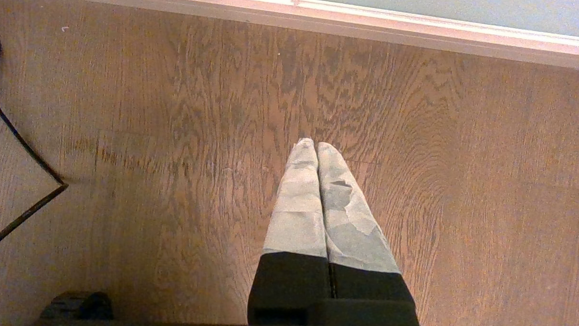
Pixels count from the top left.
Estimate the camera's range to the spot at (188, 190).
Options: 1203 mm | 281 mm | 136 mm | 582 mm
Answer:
582 mm
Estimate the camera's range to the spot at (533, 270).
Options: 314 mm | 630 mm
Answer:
630 mm
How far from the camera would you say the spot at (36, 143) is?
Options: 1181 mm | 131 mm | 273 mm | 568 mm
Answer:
568 mm
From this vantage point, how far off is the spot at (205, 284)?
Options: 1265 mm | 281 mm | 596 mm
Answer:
596 mm
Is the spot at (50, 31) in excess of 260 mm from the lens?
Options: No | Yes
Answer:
Yes
